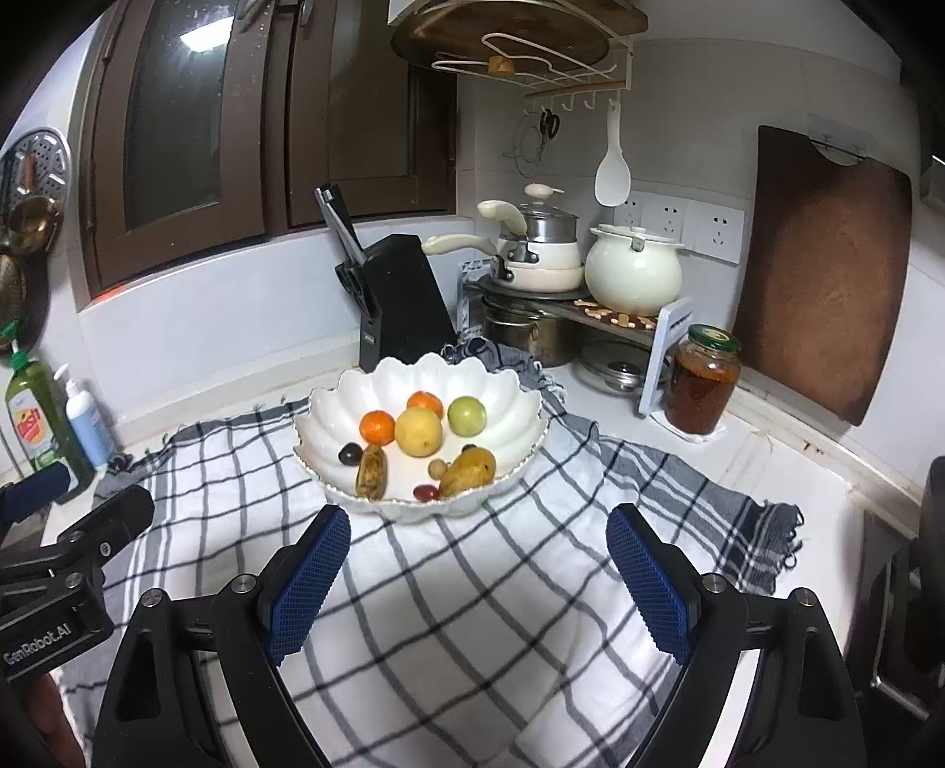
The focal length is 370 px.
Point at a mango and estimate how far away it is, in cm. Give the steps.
Location: (469, 472)
Edges: (442, 477), (495, 460)
Size in the image = √((495 - 442)² + (477 - 460)²) = 56 px
True size ≈ 5.5 cm
Depth = focal length × true size / size in the image = 370 × 5.5 / 56 = 36.3 cm
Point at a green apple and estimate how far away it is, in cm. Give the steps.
Location: (467, 415)
Edges: (467, 396), (467, 437)
Size in the image = 437 - 396 = 41 px
True size ≈ 4.9 cm
Depth = focal length × true size / size in the image = 370 × 4.9 / 41 = 44.2 cm
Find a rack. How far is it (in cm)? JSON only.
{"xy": [630, 333], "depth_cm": 46.6}
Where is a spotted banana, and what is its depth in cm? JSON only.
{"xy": [370, 469], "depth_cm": 36.1}
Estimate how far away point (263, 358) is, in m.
0.55
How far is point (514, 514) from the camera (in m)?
0.36
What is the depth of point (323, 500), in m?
0.36
